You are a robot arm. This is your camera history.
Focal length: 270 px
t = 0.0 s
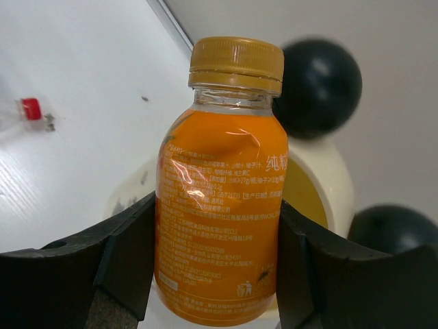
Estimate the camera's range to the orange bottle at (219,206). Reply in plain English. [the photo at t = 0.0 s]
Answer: Relative to the camera, the orange bottle at (219,206) sits at a depth of 9.6 cm.
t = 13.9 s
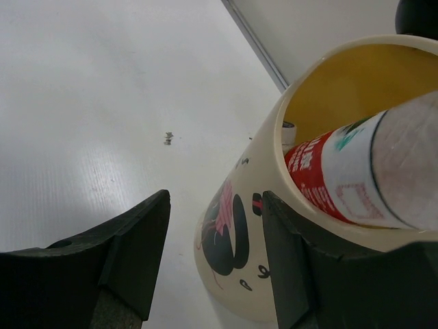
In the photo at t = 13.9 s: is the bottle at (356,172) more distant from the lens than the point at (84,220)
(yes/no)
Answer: No
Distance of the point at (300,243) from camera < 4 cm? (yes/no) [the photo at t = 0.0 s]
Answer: No
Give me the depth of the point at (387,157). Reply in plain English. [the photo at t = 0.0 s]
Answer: The point at (387,157) sits 46.1 cm from the camera.
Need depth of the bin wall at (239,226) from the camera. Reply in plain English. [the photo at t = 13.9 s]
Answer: The z-distance from the camera to the bin wall at (239,226) is 23.6 cm.
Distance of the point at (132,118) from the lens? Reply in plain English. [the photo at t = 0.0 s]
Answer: The point at (132,118) has a depth from the camera of 49.3 cm.
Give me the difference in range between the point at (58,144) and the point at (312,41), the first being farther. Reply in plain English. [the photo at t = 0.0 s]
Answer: From the camera, the point at (58,144) is more distant than the point at (312,41) by 23.6 cm.
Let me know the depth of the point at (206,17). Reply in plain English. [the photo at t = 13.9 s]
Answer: The point at (206,17) is at a depth of 74.6 cm.
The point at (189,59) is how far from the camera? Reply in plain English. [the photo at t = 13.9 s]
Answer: Along the camera's viewing axis, the point at (189,59) is 62.6 cm out.
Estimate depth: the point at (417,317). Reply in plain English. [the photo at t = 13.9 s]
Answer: The point at (417,317) has a depth from the camera of 3.4 cm.
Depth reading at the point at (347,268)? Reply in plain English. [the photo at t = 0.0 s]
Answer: From the lens, the point at (347,268) is about 5.1 cm away.
